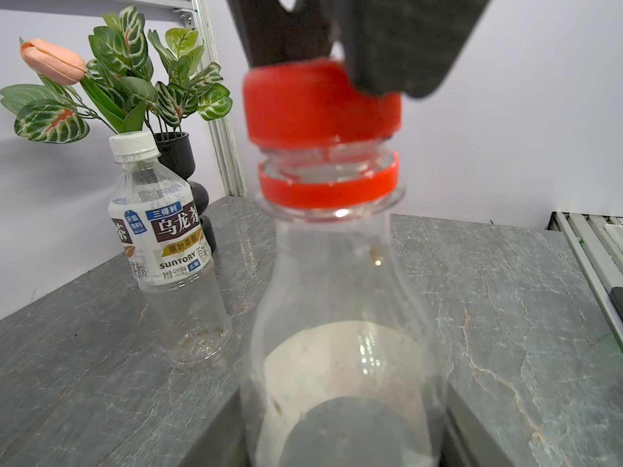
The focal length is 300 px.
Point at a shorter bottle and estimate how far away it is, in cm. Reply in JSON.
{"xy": [153, 212], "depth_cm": 23.3}
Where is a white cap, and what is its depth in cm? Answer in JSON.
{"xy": [132, 146], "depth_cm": 22.7}
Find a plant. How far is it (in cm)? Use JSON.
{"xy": [49, 109], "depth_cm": 36.2}
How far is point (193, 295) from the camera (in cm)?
27.4
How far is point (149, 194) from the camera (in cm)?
23.4
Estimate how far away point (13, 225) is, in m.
0.42
